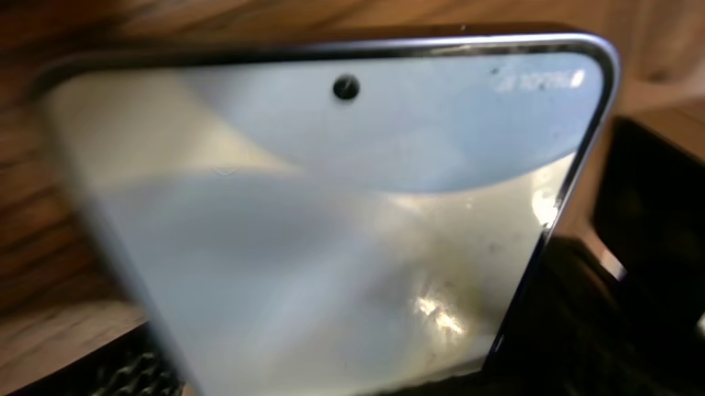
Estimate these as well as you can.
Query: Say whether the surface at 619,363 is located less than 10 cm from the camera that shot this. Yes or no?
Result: yes
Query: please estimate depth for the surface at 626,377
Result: about 6.4 cm
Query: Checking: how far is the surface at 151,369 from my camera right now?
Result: about 7.1 cm
